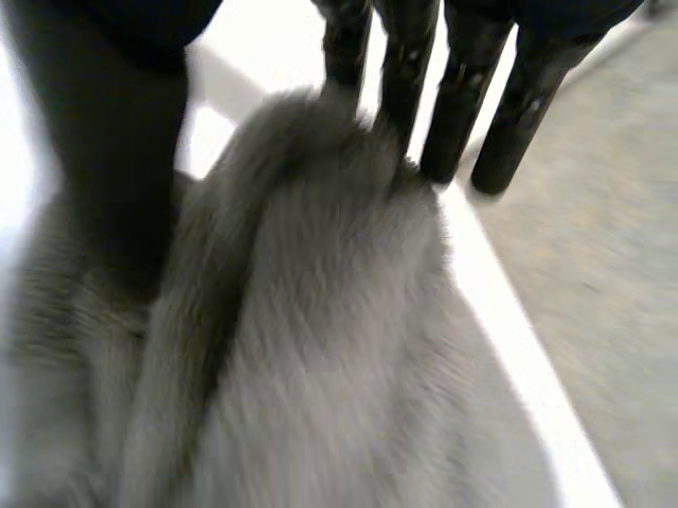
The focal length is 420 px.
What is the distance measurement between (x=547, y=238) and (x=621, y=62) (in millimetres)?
331

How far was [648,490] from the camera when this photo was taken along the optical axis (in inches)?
19.16

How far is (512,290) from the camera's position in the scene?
67.6 centimetres

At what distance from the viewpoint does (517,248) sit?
2.320 ft

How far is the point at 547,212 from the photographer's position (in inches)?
27.38

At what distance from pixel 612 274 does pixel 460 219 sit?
0.234 metres

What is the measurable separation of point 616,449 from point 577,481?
0.479 feet

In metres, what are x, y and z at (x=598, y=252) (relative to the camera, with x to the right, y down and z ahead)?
(0.392, 0.003, 0.618)

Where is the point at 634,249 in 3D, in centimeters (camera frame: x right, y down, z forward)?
(42.4, -0.2, 58.7)

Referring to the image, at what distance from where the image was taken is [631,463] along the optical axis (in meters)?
0.505

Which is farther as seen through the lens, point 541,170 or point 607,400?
point 541,170

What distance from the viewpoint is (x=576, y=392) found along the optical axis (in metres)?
0.570

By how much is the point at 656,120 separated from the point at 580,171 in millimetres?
122

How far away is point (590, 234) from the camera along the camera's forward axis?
0.634 metres

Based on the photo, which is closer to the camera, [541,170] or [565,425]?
[565,425]

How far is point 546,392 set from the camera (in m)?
0.526

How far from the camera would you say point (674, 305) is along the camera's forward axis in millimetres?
532

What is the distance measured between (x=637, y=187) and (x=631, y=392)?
0.966 feet

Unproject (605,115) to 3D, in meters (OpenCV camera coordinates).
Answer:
(0.449, -0.224, 0.687)

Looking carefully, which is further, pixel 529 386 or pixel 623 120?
pixel 623 120

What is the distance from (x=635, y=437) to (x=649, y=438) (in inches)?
0.58
